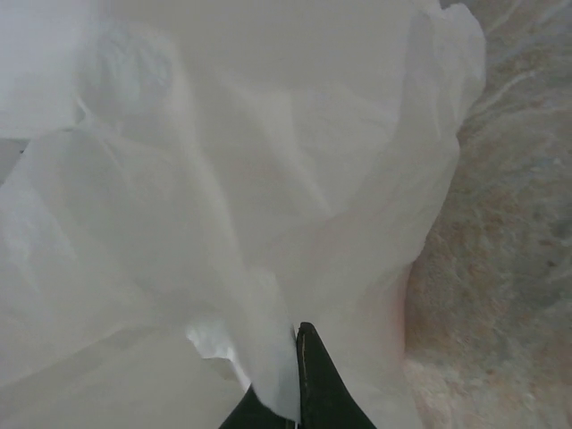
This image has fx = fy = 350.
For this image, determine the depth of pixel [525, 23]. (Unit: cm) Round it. Roughly 36 cm from the viewpoint.
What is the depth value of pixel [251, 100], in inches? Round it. It's about 11 in away.
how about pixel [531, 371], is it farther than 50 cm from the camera no
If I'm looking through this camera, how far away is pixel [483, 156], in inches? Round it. That's 13 in.
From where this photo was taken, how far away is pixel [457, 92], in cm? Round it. 35 cm.
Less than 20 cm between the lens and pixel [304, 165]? no
